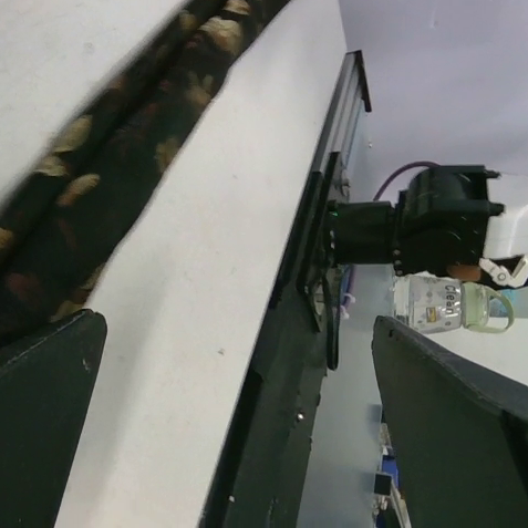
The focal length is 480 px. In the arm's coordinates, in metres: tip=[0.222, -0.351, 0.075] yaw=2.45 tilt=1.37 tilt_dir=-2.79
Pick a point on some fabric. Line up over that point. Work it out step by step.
Fabric: pixel (21, 281)
Where the gripper would land: (77, 322)
Offset right in the picture: about -0.040 m
Offset up in the picture: about 0.011 m
Picture right, in the arm's axes = (cos(yaw), sin(yaw)) = (cos(2.45), sin(2.45)) = (-0.770, 0.638)
Picture up, in the arm's axes = (-sin(yaw), cos(yaw)) = (-0.638, -0.770)
Move = offset right * picture right + offset up * picture up = -0.040 * (-0.770, 0.638) + 0.011 * (-0.638, -0.770) = (0.024, -0.034) m
Goal = tip + move = (0.222, -0.351) + (0.024, -0.034) = (0.246, -0.385) m
Length of the move = sqrt(0.024^2 + (-0.034)^2) = 0.042 m
Lined up before the move (within 0.02 m)? 0.042 >= 0.02, so no
